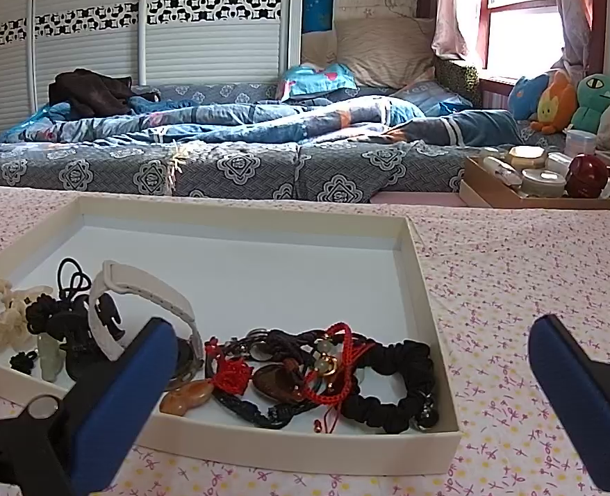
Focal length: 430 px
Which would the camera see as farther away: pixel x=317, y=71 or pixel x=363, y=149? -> Pixel x=317, y=71.
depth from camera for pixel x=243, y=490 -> Around 0.18 m.
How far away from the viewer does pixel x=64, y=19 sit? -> Around 2.38 m.
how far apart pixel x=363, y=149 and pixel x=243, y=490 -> Around 0.73 m.
